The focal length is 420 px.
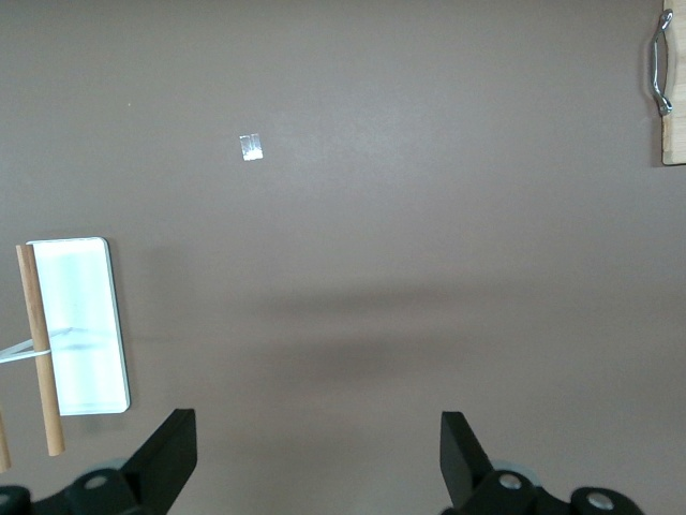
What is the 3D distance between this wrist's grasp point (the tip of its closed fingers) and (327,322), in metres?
0.382

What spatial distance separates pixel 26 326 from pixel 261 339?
31.9 cm

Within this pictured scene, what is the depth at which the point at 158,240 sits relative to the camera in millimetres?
537

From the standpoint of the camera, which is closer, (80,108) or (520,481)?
(520,481)

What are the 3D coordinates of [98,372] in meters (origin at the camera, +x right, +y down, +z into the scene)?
(-0.334, 0.149, 0.555)

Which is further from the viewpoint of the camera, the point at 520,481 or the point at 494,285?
the point at 494,285

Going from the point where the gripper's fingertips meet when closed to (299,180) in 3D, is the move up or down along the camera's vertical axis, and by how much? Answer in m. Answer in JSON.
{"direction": "up", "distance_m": 0.164}

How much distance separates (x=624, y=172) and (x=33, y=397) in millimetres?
835

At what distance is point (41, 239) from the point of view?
21.26 inches

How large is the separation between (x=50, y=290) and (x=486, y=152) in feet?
1.942

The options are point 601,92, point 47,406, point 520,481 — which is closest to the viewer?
point 520,481

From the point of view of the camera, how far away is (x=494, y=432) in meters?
0.559

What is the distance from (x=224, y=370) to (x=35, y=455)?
11.86 inches

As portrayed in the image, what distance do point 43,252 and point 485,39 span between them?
2.037 ft

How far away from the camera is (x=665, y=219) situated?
1.701 ft

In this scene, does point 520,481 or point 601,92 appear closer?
point 520,481

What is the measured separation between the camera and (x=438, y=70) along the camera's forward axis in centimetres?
50.3

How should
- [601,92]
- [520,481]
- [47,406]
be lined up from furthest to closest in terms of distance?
[601,92]
[47,406]
[520,481]

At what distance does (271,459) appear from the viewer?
57.2cm

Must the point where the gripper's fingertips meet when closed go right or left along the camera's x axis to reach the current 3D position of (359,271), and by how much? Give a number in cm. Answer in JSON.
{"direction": "right", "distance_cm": 2.7}

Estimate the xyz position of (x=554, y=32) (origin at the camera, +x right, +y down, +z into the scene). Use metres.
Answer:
(0.250, -0.275, 0.494)

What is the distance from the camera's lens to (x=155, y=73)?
1.675 feet

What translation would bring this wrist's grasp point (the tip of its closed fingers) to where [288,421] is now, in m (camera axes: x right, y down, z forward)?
(-0.068, 0.154, 0.400)

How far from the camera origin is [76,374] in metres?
0.556

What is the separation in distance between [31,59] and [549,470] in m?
0.859

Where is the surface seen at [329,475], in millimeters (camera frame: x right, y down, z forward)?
(-23, 296, 573)

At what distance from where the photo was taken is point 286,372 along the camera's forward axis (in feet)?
1.822
